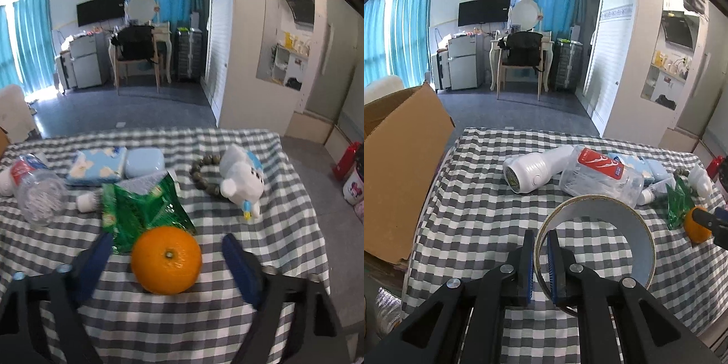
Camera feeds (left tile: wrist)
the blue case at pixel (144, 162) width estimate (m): 0.05
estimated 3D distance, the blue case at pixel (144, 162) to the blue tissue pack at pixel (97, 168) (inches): 2
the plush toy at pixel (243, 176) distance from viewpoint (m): 0.15
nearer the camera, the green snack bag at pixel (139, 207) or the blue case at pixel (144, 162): green snack bag
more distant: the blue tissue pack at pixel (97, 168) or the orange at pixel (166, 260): blue tissue pack
